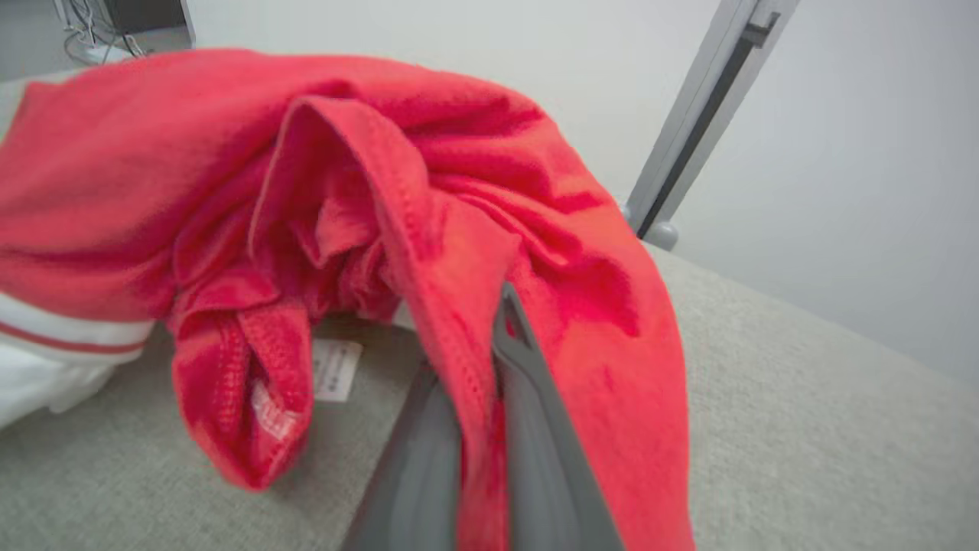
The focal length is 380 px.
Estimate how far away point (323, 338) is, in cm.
15.4
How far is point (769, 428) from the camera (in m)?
0.162
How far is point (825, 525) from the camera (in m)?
0.134
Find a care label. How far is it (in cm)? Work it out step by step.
Position in the image: (334, 353)
Endpoints: (334, 401), (337, 340)
Span in pixels = √((337 − 334)² + (401 − 340)²) = 61 px
Physical span ≈ 2.5 cm
Distance = focal length × physical span ÷ span in pixels = 380 × 2.5 ÷ 61 = 15.6 cm
